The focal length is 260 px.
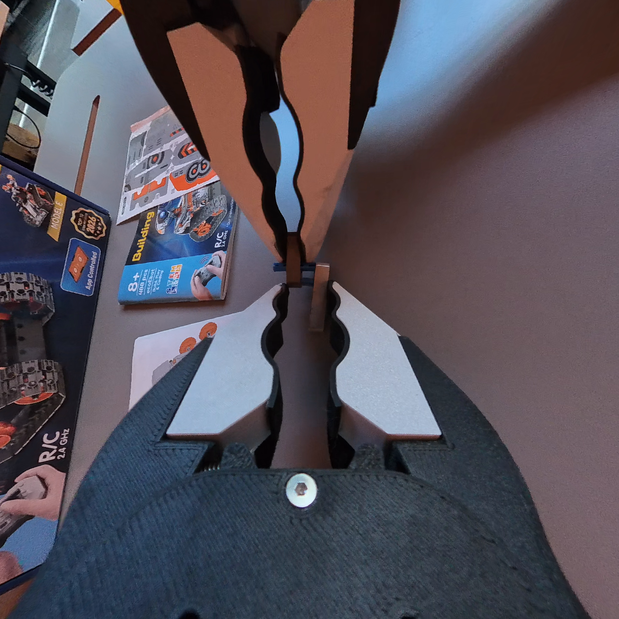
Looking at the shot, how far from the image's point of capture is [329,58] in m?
0.088

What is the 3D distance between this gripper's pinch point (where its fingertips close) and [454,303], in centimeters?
7.7

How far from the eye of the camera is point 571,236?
4.40 inches

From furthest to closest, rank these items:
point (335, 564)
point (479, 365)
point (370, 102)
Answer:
point (479, 365), point (370, 102), point (335, 564)

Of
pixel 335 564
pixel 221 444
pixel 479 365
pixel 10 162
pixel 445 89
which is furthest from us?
pixel 10 162

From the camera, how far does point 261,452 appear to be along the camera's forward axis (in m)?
0.149

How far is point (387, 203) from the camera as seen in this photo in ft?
0.497

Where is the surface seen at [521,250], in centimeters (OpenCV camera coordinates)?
(9.7, -2.7, 11.8)

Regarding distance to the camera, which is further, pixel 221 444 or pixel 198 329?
pixel 198 329

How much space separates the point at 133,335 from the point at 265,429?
20.8 centimetres

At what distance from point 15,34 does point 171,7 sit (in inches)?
233.97

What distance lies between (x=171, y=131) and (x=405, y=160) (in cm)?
24.9

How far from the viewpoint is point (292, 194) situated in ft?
0.605

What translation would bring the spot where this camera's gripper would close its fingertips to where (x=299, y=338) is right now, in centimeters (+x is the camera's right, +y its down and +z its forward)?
(-0.5, 3.2, 0.4)

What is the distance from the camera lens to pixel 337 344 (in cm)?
10.6

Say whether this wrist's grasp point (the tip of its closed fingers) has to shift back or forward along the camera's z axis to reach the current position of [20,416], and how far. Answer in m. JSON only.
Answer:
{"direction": "forward", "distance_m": 0.048}

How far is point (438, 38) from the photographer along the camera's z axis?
0.526 feet

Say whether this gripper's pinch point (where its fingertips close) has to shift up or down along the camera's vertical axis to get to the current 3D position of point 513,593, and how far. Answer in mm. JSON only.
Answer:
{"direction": "down", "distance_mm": 57}

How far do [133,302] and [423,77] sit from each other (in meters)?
0.271

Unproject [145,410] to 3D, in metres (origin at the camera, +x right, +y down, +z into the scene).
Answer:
(-0.044, 0.027, 0.070)

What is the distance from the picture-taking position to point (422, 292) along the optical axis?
0.133m

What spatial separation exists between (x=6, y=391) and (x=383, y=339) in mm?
279

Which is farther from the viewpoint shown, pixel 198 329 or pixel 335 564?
pixel 198 329

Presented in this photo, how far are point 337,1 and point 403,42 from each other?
0.439ft

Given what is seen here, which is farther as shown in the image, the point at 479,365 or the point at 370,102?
the point at 479,365

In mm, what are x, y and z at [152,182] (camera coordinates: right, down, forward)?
(-157, -128, 261)

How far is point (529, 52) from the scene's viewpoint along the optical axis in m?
0.136
